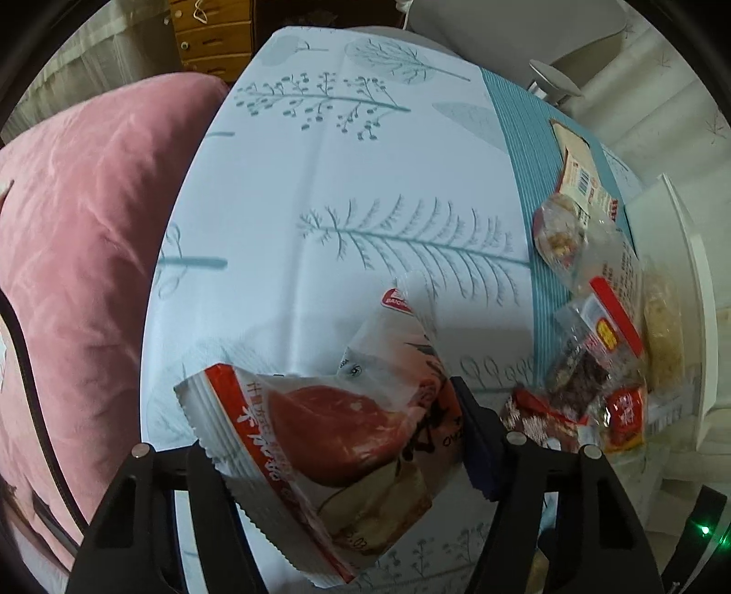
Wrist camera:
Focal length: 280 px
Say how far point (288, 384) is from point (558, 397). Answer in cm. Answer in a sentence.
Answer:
Measured point to point, point (288, 384) and point (558, 397) are 15 cm apart.
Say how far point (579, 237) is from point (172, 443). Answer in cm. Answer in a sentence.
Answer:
Measured point to point, point (579, 237) and point (172, 443) are 27 cm apart.
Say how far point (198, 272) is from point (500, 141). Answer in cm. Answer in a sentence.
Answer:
Measured point to point, point (198, 272) and point (500, 141) are 24 cm apart.
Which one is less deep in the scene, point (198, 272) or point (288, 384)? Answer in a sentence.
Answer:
Of point (198, 272) and point (288, 384), the one in front from the camera's view is point (288, 384).
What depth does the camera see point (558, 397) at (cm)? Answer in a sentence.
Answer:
The distance from the camera to point (558, 397) comes out to 13 cm.
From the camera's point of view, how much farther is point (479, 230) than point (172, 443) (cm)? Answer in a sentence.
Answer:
Point (479, 230) is more remote from the camera than point (172, 443) by 6 cm.
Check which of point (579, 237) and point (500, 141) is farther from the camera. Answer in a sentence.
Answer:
Comparing point (579, 237) with point (500, 141), the object at greater depth is point (500, 141).
